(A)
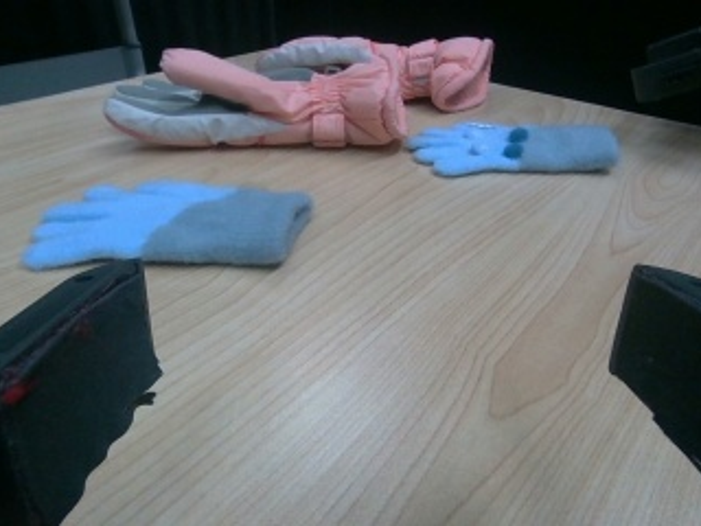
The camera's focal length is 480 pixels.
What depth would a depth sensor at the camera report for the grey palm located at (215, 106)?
32.2 centimetres.
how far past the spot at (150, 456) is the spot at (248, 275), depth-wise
7.6 centimetres.
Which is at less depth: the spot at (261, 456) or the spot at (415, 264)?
The spot at (261, 456).
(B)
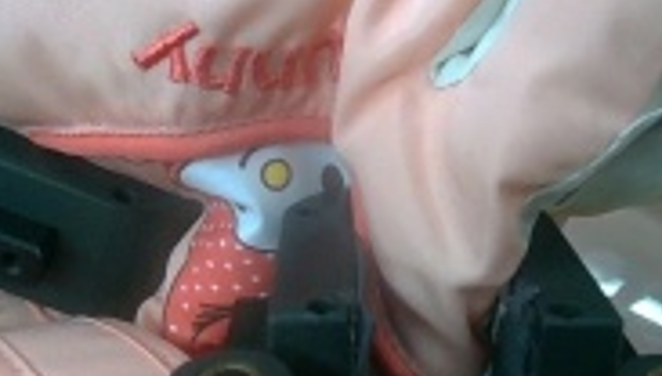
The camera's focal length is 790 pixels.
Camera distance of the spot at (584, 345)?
7.5 centimetres.
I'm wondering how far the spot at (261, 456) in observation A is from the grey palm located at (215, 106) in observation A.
25.3 centimetres.
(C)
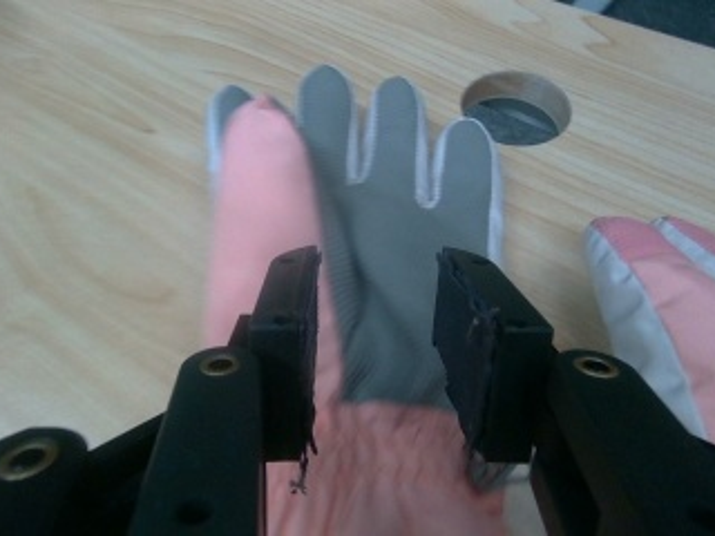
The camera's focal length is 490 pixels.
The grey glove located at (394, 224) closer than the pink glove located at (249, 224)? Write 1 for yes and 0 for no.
0
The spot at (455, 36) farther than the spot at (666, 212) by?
5.9 centimetres.
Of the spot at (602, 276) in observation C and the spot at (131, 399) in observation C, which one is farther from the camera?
The spot at (131, 399) in observation C.
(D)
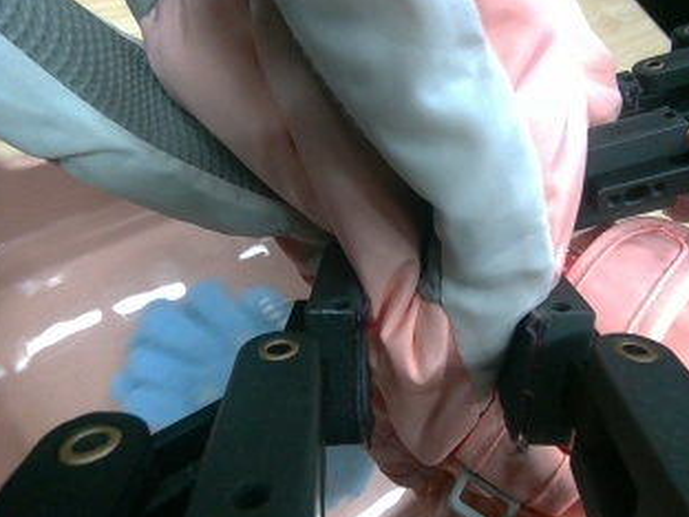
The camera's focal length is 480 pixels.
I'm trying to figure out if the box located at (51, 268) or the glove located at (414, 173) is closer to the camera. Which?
The glove.
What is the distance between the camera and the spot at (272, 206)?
9.2 centimetres.
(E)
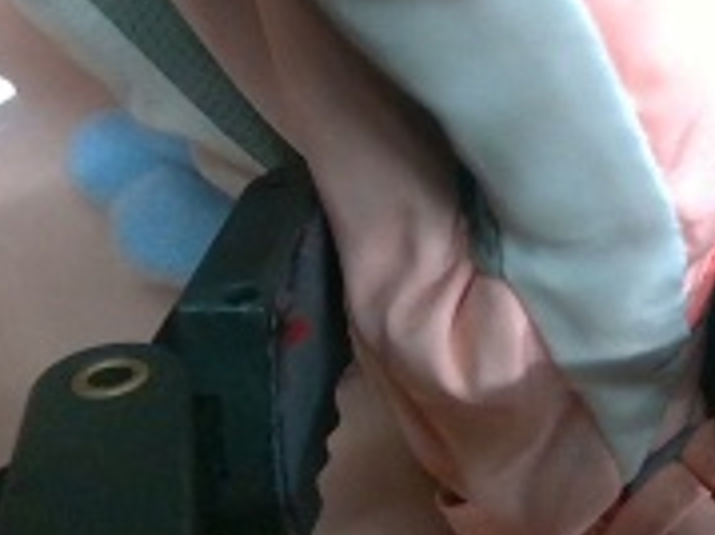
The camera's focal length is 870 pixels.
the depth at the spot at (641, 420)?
8.8 centimetres.
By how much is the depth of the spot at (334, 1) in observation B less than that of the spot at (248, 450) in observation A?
5.3 centimetres.
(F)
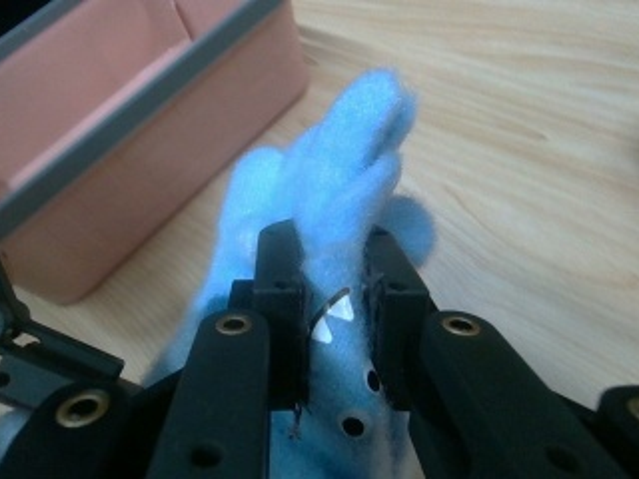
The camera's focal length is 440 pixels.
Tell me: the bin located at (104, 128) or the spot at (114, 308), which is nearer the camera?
The bin located at (104, 128).
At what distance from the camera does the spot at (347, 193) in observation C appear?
17.7 centimetres.
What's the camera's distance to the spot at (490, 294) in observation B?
8.5 centimetres.
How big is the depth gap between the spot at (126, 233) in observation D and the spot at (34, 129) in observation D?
19.8 centimetres.
